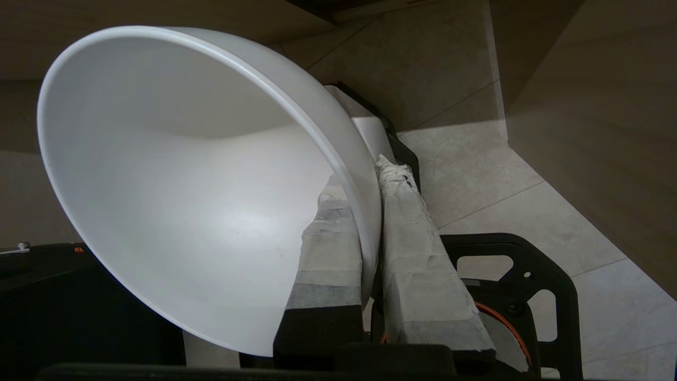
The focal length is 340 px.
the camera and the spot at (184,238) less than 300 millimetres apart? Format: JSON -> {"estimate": true}
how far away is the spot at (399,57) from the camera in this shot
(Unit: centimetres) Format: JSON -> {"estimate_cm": 98.0}
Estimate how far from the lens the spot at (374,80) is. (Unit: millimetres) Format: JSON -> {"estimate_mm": 1014}
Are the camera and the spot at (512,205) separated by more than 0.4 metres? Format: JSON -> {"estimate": true}
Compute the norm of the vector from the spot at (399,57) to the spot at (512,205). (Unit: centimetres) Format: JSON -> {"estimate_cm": 56.4}
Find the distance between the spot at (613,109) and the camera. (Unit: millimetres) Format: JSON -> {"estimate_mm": 444}
